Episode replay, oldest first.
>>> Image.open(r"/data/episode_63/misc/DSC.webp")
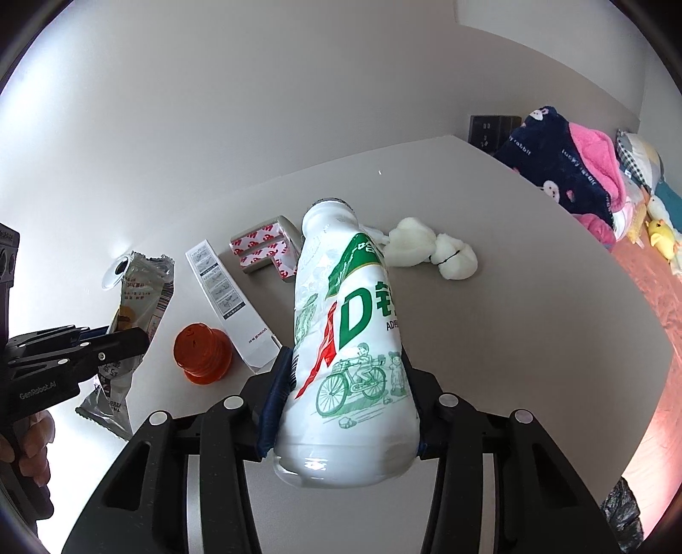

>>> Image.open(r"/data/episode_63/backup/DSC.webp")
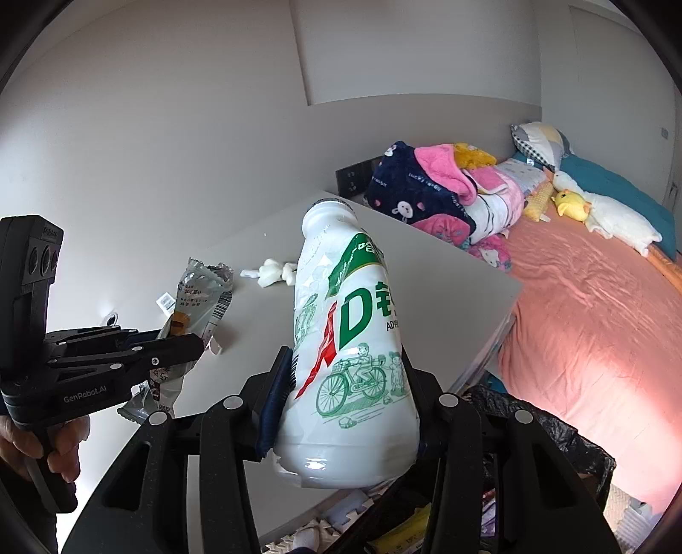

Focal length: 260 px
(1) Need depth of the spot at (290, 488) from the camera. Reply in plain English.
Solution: From the viewpoint of this photo, the spot at (290, 488) is 18.5 cm away.
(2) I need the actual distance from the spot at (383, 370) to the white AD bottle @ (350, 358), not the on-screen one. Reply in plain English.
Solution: The segment joining the spot at (383, 370) and the white AD bottle @ (350, 358) has a length of 1.1 cm.
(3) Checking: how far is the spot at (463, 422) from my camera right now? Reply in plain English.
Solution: The distance between the lens and the spot at (463, 422) is 6.5 cm.
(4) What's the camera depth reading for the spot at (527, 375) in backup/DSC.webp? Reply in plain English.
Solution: The z-distance from the camera to the spot at (527, 375) in backup/DSC.webp is 66.3 cm.
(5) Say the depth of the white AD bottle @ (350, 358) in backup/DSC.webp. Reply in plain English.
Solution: Measured from the camera, the white AD bottle @ (350, 358) in backup/DSC.webp is 7.7 cm away.
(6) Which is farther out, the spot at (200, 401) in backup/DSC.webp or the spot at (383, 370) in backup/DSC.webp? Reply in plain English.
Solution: Comparing how far the spot at (200, 401) in backup/DSC.webp and the spot at (383, 370) in backup/DSC.webp are from the camera, the farther is the spot at (200, 401) in backup/DSC.webp.
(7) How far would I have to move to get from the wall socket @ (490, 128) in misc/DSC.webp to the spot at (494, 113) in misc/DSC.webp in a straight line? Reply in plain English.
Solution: The wall socket @ (490, 128) in misc/DSC.webp and the spot at (494, 113) in misc/DSC.webp are 3.8 cm apart.
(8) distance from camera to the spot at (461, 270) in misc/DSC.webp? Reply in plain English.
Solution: The spot at (461, 270) in misc/DSC.webp sits 18.6 cm from the camera.
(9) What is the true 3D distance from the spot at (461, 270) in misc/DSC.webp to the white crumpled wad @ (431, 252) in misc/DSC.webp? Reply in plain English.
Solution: Between the spot at (461, 270) in misc/DSC.webp and the white crumpled wad @ (431, 252) in misc/DSC.webp, the distance is 2.8 cm.
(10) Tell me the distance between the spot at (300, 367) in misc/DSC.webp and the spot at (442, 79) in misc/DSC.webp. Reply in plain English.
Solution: The real-world distance between the spot at (300, 367) in misc/DSC.webp and the spot at (442, 79) in misc/DSC.webp is approximately 44.6 cm.
